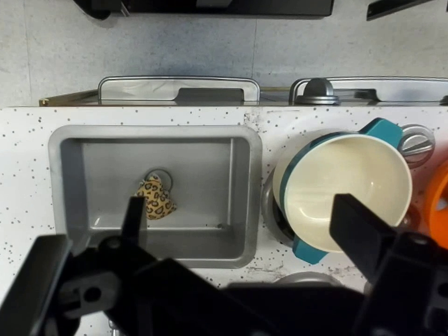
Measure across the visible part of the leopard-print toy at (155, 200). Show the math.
Real size ~ 6.0 cm
Opposite edges: (145, 179), (164, 217)
Size in pixels = sqrt((164 - 145)**2 + (217 - 179)**2) = 42 px
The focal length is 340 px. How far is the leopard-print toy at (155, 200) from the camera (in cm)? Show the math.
Depth = focal length * real size / size in pixels = 340 * 6.0 / 42 = 48.6 cm
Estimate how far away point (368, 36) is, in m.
0.956
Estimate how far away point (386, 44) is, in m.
0.960
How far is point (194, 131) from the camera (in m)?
0.419
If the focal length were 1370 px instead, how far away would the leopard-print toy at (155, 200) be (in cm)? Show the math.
Depth = focal length * real size / size in pixels = 1370 * 6.0 / 42 = 195.7 cm
